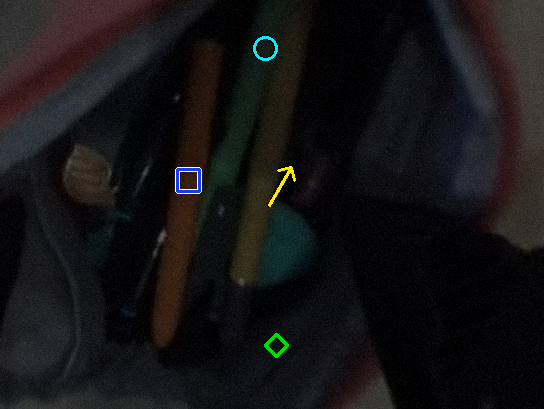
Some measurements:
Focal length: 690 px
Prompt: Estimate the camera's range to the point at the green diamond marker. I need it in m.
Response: The point at the green diamond marker sits about 0.254 meters away.

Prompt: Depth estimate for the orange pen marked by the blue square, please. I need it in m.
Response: Depth: 0.221 meters.

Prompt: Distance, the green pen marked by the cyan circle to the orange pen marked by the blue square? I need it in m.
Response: Around 0.049 meters, point to point.

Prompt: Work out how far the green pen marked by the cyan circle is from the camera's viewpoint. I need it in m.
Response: 0.208 meters.

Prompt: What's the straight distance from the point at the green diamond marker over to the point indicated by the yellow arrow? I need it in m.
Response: Just about 0.066 meters.

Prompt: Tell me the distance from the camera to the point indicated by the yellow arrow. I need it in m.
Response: Its depth is about 0.236 meters.

